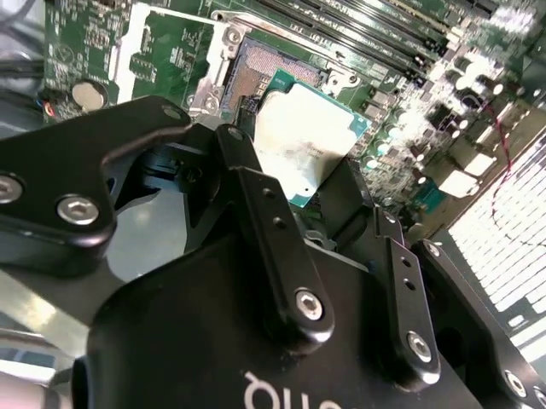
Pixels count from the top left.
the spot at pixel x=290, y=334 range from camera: 6.2 centimetres.
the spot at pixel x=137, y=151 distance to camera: 9.0 centimetres.
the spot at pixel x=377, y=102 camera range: 23.5 centimetres.
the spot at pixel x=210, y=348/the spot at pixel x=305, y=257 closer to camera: The spot at pixel x=210, y=348.
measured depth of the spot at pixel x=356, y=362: 7.0 centimetres.
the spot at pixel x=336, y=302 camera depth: 8.2 centimetres.
